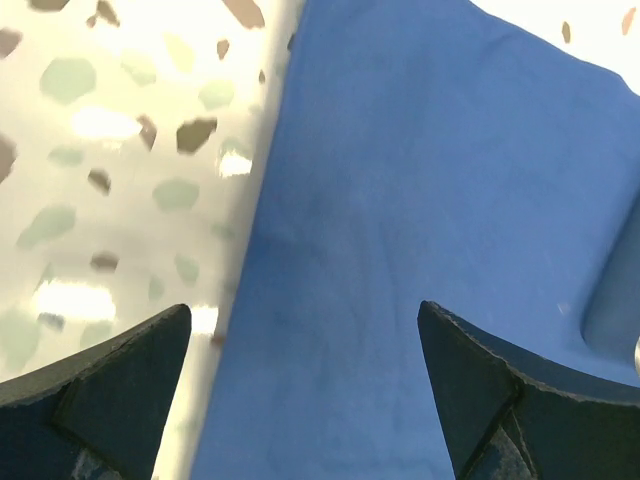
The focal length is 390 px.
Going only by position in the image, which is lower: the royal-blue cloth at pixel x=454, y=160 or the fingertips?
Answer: The fingertips
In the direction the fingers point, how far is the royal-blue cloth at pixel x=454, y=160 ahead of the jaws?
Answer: 10.4 cm
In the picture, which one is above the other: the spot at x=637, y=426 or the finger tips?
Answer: The finger tips
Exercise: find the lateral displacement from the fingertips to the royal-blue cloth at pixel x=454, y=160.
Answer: Right 8.3 cm
